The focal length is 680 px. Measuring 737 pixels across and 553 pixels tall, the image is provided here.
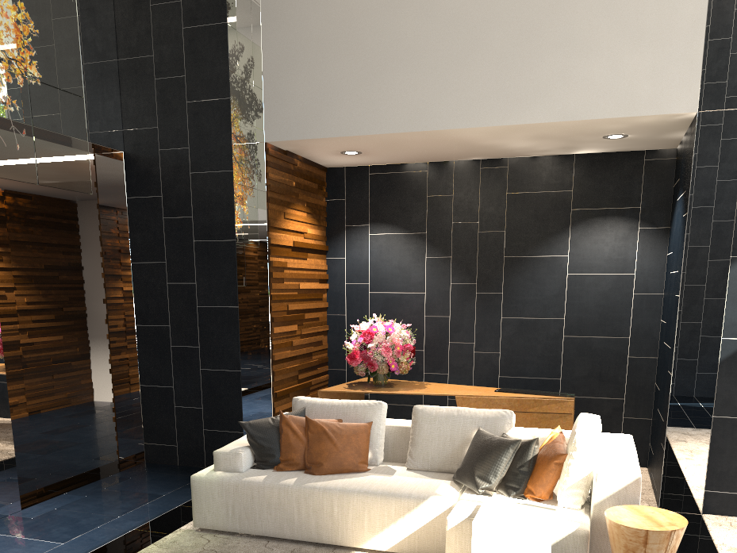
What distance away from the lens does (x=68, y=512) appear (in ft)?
15.9

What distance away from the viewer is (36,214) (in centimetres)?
925

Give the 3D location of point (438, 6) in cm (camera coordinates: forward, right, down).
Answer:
(553, 51, -189)

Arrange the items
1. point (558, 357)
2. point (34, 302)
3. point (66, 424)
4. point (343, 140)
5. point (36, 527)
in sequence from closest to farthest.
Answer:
1. point (36, 527)
2. point (343, 140)
3. point (558, 357)
4. point (66, 424)
5. point (34, 302)

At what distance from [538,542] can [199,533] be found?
235 cm

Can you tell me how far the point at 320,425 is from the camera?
4503mm

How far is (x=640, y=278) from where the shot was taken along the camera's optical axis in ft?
20.4

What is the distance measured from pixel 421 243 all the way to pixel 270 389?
2.09 m

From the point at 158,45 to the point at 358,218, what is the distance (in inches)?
88.5

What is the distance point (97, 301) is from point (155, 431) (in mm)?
4148

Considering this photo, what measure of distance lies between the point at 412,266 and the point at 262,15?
2.46 metres

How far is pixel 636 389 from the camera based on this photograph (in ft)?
20.4

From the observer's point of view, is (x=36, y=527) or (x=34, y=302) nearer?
(x=36, y=527)

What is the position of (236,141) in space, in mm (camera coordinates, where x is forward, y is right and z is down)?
(6045, -1085, -1071)

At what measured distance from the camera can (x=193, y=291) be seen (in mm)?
6182

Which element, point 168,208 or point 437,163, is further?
point 437,163

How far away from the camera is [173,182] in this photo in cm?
624

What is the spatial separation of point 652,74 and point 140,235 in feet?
14.0

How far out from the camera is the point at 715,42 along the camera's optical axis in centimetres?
494

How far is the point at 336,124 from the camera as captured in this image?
5.77 meters

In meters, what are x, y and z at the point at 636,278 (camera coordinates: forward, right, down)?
(6.24, 2.38, 0.02)

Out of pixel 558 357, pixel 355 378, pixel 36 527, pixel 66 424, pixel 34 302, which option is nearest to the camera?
pixel 36 527
